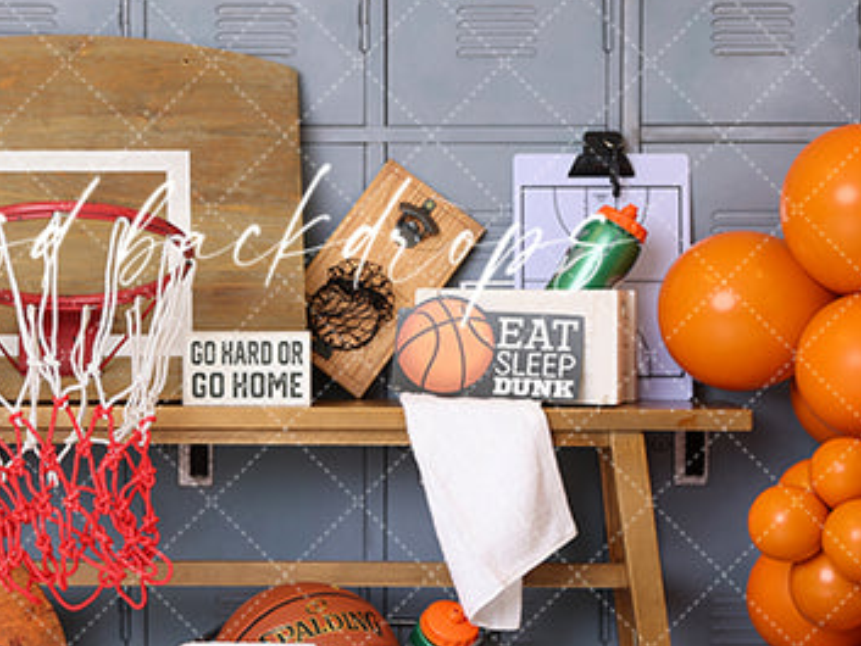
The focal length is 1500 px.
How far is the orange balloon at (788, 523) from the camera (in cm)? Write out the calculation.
Opposite edges: (747, 520), (826, 520)
True span ≈ 13.2 cm
Span in pixels = 826 - 747 = 79 px
Distance = focal length * true span / span in pixels = 1500 * 13.2 / 79 = 250.6 cm
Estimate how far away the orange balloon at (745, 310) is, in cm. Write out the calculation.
Opposite edges: (658, 298), (833, 298)
True span ≈ 31.3 cm
Span in pixels = 833 - 658 = 175 px
Distance = focal length * true span / span in pixels = 1500 * 31.3 / 175 = 268.3 cm
